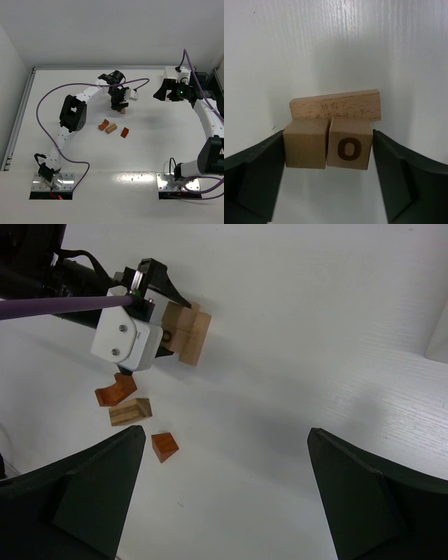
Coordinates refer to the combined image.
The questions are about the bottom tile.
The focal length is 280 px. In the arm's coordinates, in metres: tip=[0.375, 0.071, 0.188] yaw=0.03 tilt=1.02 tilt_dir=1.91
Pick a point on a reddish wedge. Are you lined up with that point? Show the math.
Reddish wedge: pixel (164, 446)
Where the gripper would land, going straight down: (299, 427)
Gap right in the image ≈ -0.182 m
Gap up in the image ≈ -0.028 m
Image right, in the arm's axes = (cos(yaw), sin(yaw)) = (cos(0.03), sin(0.03)) = (1.000, 0.030)
Image up, in the arm's axes = (-sin(yaw), cos(yaw)) = (-0.030, 1.000)
Move = gap right * image right + gap up * image up = -0.182 * (1.000, 0.030) + (-0.028) * (-0.030, 1.000) = (-0.181, -0.033) m
New position = tip + move = (0.375, 0.071) + (-0.181, -0.033) = (0.194, 0.038) m
Length of the move = sqrt((-0.181)^2 + (-0.033)^2) = 0.184 m
Lined up (within 0.02 m)? 0.184 >= 0.02, so no
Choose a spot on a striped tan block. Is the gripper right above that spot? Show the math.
Striped tan block: pixel (130, 411)
Where the gripper would land, going straight down: (299, 427)
Gap right in the image ≈ -0.242 m
Gap up in the image ≈ 0.021 m
Image right, in the arm's axes = (cos(yaw), sin(yaw)) = (cos(0.03), sin(0.03)) = (1.000, 0.030)
Image up, in the arm's axes = (-sin(yaw), cos(yaw)) = (-0.030, 1.000)
Move = gap right * image right + gap up * image up = -0.242 * (1.000, 0.030) + 0.021 * (-0.030, 1.000) = (-0.243, 0.014) m
New position = tip + move = (0.375, 0.071) + (-0.243, 0.014) = (0.132, 0.085) m
Length of the move = sqrt((-0.243)^2 + 0.014^2) = 0.243 m
Lined up (within 0.02 m)? 0.243 >= 0.02, so no
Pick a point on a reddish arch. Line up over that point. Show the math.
Reddish arch: pixel (115, 392)
Where the gripper would land, going straight down: (299, 427)
Gap right in the image ≈ -0.290 m
Gap up in the image ≈ 0.055 m
Image right, in the arm's axes = (cos(yaw), sin(yaw)) = (cos(0.03), sin(0.03)) = (1.000, 0.030)
Image up, in the arm's axes = (-sin(yaw), cos(yaw)) = (-0.030, 1.000)
Move = gap right * image right + gap up * image up = -0.290 * (1.000, 0.030) + 0.055 * (-0.030, 1.000) = (-0.292, 0.046) m
New position = tip + move = (0.375, 0.071) + (-0.292, 0.046) = (0.083, 0.117) m
Length of the move = sqrt((-0.292)^2 + 0.046^2) = 0.296 m
Lined up already (within 0.02 m)? 0.296 >= 0.02, so no
